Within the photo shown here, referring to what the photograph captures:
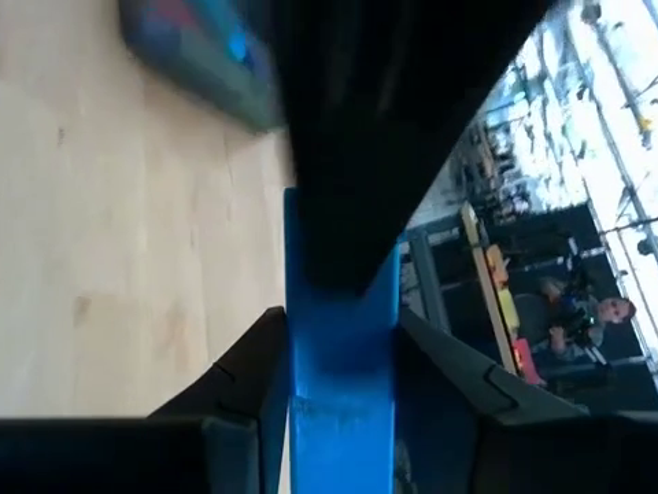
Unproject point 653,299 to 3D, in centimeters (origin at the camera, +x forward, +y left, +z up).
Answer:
(325.9, -225.0, -36.9)

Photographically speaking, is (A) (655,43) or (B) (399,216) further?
(A) (655,43)

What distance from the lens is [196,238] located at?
29.9 cm

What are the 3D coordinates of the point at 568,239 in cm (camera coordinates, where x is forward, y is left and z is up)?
(344.9, -177.4, 5.6)

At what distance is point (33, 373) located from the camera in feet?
0.575

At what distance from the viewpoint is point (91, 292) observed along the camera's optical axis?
0.690 ft

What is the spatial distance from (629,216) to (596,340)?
1016 millimetres

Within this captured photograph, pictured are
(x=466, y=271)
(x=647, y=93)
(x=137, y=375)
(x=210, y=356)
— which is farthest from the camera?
(x=647, y=93)

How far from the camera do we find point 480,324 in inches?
96.52

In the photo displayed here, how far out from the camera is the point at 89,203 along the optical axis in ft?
0.733

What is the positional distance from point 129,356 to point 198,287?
72 mm

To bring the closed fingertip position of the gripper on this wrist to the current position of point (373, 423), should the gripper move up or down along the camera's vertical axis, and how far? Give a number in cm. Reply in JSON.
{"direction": "down", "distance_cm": 2.0}

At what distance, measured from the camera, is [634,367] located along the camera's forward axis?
9.865 ft

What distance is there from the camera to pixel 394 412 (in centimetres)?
9.9

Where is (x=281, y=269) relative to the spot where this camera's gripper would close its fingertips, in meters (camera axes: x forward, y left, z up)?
(0.286, 0.045, -0.001)

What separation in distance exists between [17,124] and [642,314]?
12.691ft

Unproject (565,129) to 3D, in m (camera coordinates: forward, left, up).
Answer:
(3.907, -1.987, 0.991)

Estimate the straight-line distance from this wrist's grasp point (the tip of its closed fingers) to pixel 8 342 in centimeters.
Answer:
14.6

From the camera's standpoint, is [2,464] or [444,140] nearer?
[2,464]

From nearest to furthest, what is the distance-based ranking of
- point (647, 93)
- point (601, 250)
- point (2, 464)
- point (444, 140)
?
1. point (2, 464)
2. point (444, 140)
3. point (601, 250)
4. point (647, 93)

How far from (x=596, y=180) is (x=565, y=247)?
26.82 inches

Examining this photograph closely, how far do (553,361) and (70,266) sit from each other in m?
3.430

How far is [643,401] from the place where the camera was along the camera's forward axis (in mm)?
2928

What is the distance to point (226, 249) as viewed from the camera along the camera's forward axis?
1.075 ft

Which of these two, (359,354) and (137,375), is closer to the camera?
(359,354)

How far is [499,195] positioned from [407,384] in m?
4.143

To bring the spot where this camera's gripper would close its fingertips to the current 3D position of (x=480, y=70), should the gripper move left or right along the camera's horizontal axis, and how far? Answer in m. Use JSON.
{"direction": "right", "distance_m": 0.020}
